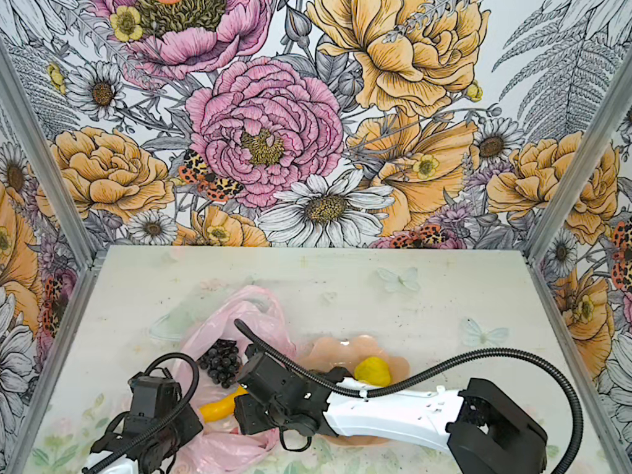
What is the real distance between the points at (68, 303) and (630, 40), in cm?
133.4
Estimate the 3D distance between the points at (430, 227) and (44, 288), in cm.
96.0
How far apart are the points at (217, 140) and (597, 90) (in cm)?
78.8
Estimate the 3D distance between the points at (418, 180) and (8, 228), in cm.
89.6
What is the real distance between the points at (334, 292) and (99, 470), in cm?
71.2
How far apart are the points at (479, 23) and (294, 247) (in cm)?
64.6
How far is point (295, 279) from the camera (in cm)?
119.5
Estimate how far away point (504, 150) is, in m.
1.05
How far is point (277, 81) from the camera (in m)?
0.93
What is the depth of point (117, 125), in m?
1.00
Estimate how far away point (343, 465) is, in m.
0.89
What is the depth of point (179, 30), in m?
0.86
